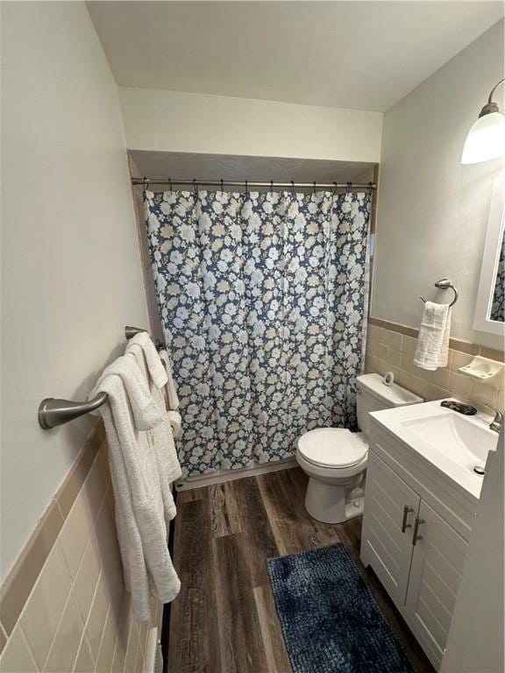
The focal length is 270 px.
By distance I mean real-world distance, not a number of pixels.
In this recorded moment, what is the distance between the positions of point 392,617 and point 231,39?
99.1 inches

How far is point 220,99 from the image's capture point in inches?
54.7

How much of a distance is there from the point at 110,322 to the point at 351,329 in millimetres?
1541

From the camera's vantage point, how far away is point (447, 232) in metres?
1.28

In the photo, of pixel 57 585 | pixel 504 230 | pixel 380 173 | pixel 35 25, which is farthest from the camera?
pixel 380 173

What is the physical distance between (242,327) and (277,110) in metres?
1.24

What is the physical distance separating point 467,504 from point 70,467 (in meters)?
1.10

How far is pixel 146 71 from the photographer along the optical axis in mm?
1195

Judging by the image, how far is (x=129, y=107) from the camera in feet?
4.32

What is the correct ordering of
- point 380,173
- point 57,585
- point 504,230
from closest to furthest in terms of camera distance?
point 57,585 < point 504,230 < point 380,173

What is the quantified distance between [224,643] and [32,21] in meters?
2.09

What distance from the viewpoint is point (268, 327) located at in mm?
1783

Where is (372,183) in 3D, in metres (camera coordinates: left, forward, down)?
(-0.78, 1.73, -1.00)

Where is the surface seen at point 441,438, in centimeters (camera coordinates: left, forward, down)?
(-82, 114, 44)

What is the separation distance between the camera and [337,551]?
1462 millimetres

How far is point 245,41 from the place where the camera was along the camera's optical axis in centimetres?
105

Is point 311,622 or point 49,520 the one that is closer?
point 49,520

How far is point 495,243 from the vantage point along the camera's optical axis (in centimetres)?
108

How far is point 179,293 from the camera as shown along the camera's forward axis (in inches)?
63.8

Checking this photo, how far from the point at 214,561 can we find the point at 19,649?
136cm

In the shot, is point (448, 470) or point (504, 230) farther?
point (504, 230)

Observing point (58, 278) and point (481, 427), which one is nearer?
point (58, 278)

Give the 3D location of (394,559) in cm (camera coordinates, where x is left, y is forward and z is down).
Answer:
(-61, 114, 96)
